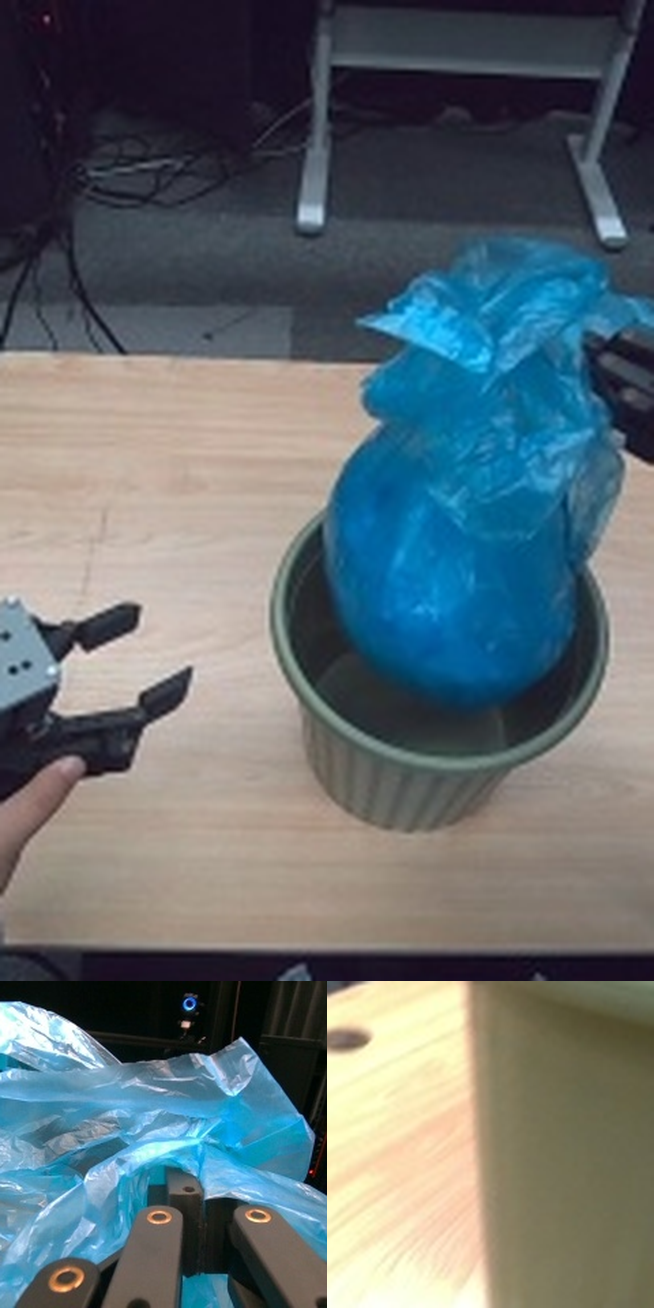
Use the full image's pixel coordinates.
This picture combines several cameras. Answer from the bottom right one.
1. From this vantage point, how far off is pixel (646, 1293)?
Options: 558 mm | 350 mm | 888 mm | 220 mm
220 mm
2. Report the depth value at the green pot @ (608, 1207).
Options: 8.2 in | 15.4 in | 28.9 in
8.2 in
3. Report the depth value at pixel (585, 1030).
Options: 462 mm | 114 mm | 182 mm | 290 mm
182 mm
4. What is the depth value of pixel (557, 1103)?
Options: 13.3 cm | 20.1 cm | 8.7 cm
20.1 cm
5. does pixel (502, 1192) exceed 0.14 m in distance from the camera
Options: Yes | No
Yes
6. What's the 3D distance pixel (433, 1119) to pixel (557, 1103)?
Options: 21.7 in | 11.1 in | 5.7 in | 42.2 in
11.1 in
